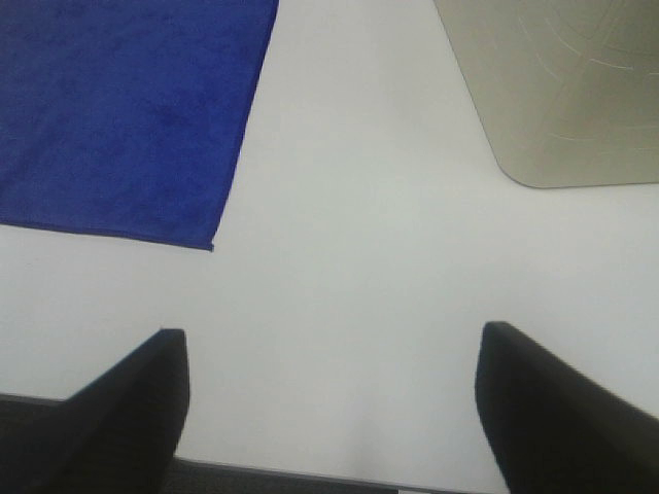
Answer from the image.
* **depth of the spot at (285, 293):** 36.5 cm
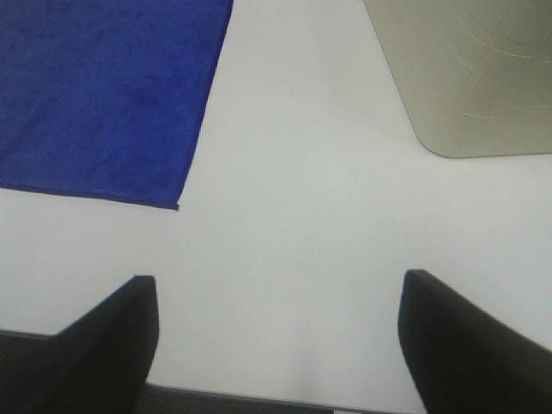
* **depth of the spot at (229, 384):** 30.7 cm
